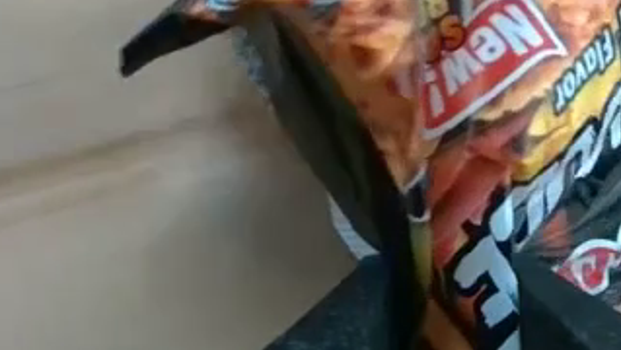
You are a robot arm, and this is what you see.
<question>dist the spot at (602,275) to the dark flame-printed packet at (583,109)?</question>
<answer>2.7 centimeters.</answer>
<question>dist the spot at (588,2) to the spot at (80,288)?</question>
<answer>9.6 centimeters.</answer>
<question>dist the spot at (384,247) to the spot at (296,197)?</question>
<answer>3.3 centimeters.</answer>
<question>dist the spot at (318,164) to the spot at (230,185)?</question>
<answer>2.5 centimeters.</answer>
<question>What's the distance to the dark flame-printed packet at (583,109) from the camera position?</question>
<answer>9.4 centimeters.</answer>
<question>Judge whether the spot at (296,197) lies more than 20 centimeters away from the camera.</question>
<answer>No.</answer>
